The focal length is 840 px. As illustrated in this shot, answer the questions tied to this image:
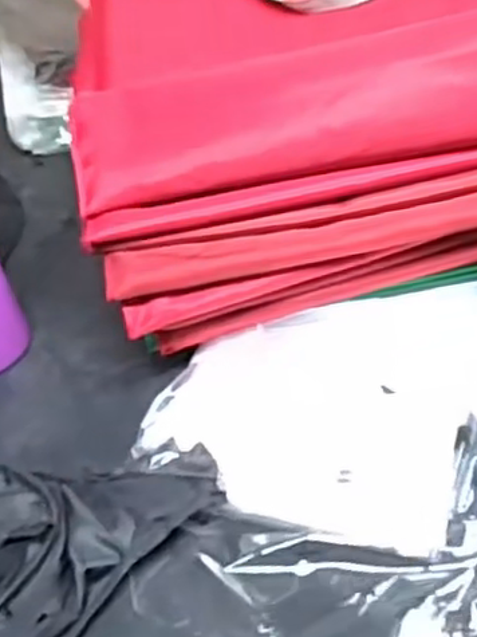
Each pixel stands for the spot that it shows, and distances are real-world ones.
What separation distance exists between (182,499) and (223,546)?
0.042m

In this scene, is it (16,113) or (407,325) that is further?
(16,113)

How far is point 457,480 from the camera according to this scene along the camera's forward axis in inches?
22.33

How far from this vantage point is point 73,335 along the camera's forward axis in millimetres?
732

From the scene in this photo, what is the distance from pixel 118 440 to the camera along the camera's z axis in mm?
647

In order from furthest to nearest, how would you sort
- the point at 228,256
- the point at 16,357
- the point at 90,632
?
the point at 16,357
the point at 228,256
the point at 90,632

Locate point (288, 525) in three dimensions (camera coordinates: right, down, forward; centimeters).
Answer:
(3.5, 14.0, 56.7)

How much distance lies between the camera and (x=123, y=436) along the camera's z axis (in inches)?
25.57

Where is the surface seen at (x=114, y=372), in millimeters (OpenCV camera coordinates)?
(-100, 44, 698)

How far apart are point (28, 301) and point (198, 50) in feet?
0.952

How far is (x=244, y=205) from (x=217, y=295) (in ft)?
0.228

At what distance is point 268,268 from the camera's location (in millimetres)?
631

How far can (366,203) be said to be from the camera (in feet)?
2.054

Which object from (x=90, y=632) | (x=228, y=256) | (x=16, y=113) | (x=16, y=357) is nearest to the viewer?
(x=90, y=632)

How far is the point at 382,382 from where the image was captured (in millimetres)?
628

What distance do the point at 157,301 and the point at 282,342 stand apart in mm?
107

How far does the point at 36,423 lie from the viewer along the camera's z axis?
0.674 meters

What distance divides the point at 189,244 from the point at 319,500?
0.206m

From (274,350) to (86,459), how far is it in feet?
0.536

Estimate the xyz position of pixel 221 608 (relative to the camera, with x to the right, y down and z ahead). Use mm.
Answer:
(-10, 183, 531)

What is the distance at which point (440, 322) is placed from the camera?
0.663 metres

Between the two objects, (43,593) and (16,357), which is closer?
(43,593)
